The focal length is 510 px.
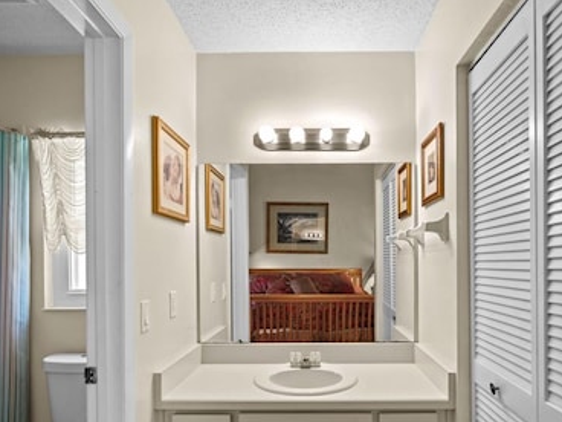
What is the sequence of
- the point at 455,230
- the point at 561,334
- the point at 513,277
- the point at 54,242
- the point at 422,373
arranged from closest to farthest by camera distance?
1. the point at 561,334
2. the point at 513,277
3. the point at 455,230
4. the point at 422,373
5. the point at 54,242

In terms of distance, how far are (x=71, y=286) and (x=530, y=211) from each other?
234 cm

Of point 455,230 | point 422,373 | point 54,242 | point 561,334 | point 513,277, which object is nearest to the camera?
point 561,334

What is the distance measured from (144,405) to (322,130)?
1524mm

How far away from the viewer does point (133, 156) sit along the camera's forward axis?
1.74 metres

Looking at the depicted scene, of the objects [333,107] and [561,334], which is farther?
[333,107]

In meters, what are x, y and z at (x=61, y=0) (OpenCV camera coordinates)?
(-0.58, -0.56, 1.44)

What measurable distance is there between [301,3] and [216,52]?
25.9 inches

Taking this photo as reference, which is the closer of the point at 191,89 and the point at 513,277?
the point at 513,277

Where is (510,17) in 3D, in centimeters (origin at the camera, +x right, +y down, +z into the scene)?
(68, -56, 149)

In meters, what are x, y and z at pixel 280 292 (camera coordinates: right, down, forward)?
(0.00, 0.42, 2.57)

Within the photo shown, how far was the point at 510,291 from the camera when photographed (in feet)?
4.74

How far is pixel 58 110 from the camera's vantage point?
2742 mm

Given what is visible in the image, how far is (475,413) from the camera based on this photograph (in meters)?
1.78

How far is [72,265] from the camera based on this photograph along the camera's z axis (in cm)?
279

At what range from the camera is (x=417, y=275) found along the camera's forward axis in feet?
7.93

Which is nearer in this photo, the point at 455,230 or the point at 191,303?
the point at 455,230

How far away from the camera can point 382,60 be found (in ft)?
8.61

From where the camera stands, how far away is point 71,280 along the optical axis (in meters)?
2.76

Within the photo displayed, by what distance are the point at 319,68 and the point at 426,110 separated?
61cm

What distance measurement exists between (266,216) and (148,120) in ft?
2.87

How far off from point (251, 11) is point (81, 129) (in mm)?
1109

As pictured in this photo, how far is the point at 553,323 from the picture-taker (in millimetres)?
1173
